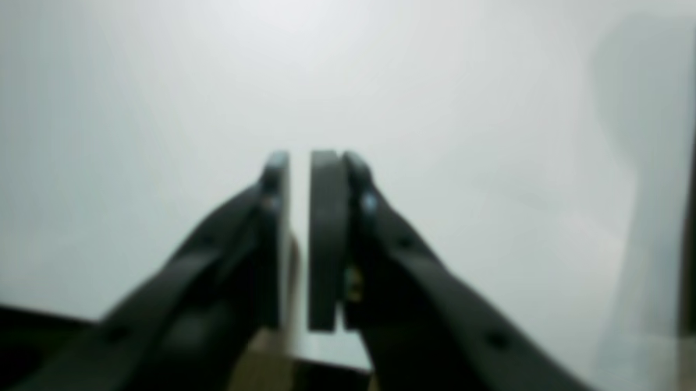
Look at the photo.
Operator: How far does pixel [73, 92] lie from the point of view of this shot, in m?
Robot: 0.118 m
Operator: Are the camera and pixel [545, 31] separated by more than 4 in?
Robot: yes
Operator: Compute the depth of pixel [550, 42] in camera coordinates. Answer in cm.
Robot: 16.4 cm
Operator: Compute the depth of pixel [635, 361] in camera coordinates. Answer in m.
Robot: 0.183 m
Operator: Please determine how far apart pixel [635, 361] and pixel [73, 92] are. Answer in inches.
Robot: 9.1 in
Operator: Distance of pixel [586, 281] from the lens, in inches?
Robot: 6.8 in
